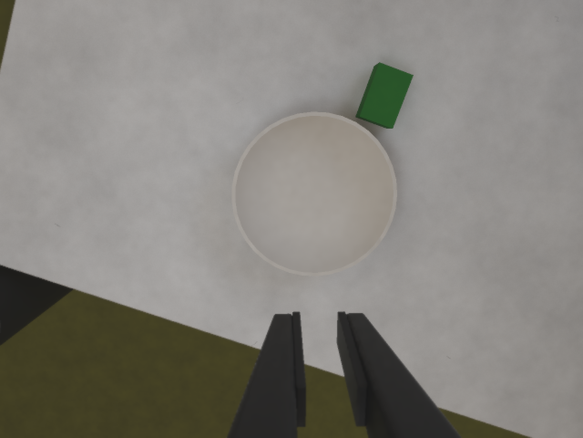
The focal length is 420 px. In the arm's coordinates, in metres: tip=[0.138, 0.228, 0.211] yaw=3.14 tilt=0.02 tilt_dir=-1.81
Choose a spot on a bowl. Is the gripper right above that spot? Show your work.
Bowl: pixel (314, 193)
Spot straight below the gripper: (295, 197)
Gap right in the image: about 0.018 m
Gap up in the image: about 0.003 m
Image right, in the arm's axes = (cos(yaw), sin(yaw)) = (cos(3.14), sin(3.14)) = (-1.000, 0.002)
Image up, in the arm's axes = (-sin(yaw), cos(yaw)) = (-0.002, -1.000)
Move = gap right * image right + gap up * image up = 0.018 * (-1.000, 0.002) + 0.003 * (-0.002, -1.000) = (-0.018, -0.003) m
New position = tip + move = (0.138, 0.228) + (-0.018, -0.003) = (0.120, 0.225) m
Distance to move = sqrt((-0.018)^2 + (-0.003)^2) = 0.018 m
Lined up (within 0.02 m)? 0.018 < 0.02, so yes
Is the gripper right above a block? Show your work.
Block: pixel (383, 96)
Spot straight below the gripper: (295, 197)
Gap right in the image: about 0.072 m
Gap up in the image: about 0.084 m
Image right, in the arm's axes = (cos(yaw), sin(yaw)) = (cos(3.14), sin(3.14)) = (-1.000, 0.002)
Image up, in the arm's axes = (-sin(yaw), cos(yaw)) = (-0.002, -1.000)
Move = gap right * image right + gap up * image up = 0.072 * (-1.000, 0.002) + 0.084 * (-0.002, -1.000) = (-0.072, -0.084) m
New position = tip + move = (0.138, 0.228) + (-0.072, -0.084) = (0.066, 0.144) m
Distance to move = sqrt((-0.072)^2 + (-0.084)^2) = 0.111 m
Lined up (within 0.02 m)? 0.111 >= 0.02, so no
